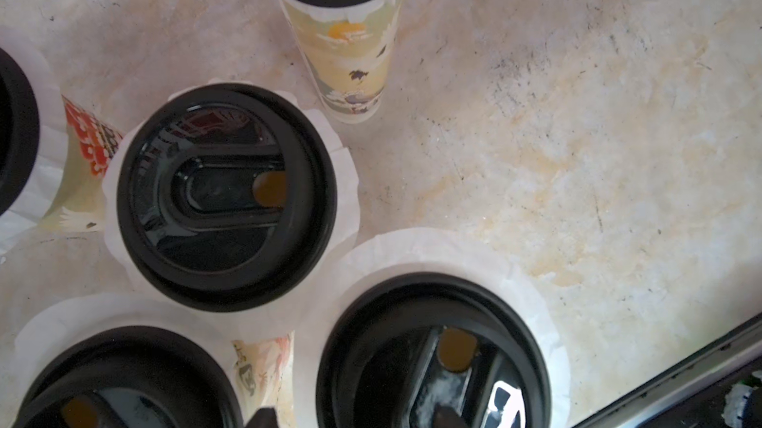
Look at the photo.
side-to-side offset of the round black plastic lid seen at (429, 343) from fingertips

Right 28 millimetres.

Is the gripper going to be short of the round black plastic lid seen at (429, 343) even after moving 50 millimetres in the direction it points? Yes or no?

No.

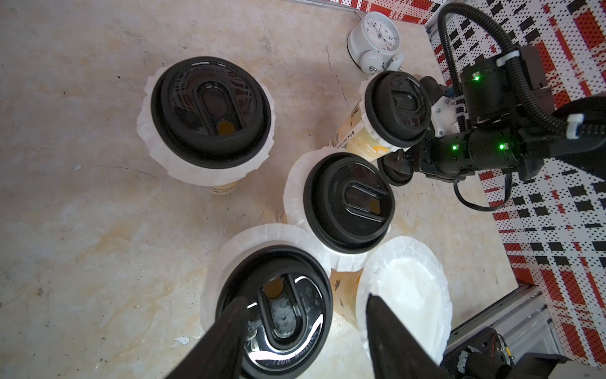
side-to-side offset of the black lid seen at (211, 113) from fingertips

Left 71 millimetres.

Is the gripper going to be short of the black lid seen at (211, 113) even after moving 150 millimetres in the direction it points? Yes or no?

No.

